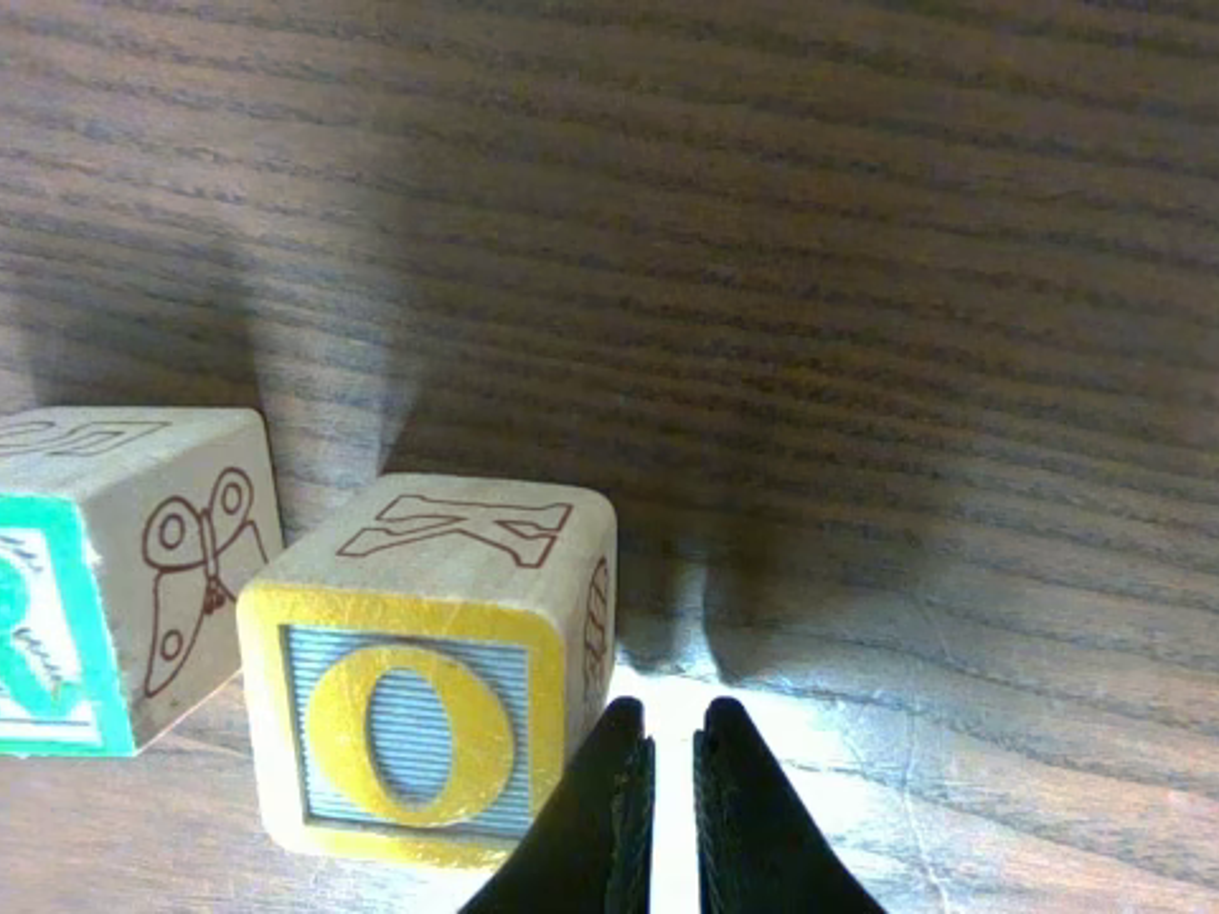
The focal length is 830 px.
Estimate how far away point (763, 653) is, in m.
0.104
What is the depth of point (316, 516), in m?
0.103
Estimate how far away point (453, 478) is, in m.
0.099
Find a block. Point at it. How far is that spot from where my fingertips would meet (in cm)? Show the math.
Where the fingertips would meet: at (658, 750), depth ≈ 9.5 cm
Block: at (425, 618), depth ≈ 7.5 cm
Ahead = object depth - fingertip depth = 7.5 - 9.5 = -2.0 cm
Right of the fingertips ≈ -2.1 cm
Down from the fingertips ≈ -1.9 cm
Total distance = √(ahead² + right² + down²) = √((-2.0)² + (-2.1)² + (-1.9)²) = 3.5 cm
